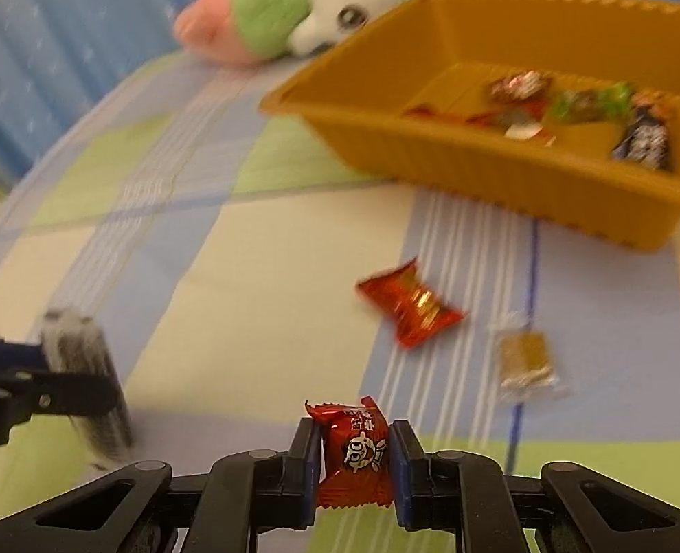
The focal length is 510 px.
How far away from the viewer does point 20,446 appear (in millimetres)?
280

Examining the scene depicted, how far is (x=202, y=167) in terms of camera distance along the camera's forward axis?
0.436m

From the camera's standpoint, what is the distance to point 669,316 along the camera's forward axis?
0.198m

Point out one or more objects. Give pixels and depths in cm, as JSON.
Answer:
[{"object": "small red candy", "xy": [356, 453], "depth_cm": 13.1}]

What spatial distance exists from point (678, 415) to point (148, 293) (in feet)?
1.054

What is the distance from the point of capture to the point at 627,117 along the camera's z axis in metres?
0.286

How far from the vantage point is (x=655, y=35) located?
27.9 cm

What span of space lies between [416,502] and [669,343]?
164 mm

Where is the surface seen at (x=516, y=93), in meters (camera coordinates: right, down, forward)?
(0.121, -0.129, 0.328)

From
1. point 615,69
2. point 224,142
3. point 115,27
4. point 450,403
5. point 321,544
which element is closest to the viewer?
point 321,544

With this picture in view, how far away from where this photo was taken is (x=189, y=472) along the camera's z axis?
0.229 m

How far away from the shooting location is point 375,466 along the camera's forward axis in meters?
0.129

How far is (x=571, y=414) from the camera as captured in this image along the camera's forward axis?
18.7cm

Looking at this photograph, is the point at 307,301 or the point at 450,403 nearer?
the point at 450,403

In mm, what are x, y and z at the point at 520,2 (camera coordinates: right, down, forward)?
(136, -213, 339)

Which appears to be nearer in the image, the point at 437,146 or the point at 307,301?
the point at 437,146

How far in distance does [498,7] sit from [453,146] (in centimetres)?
19.8

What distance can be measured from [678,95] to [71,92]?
1.101 m
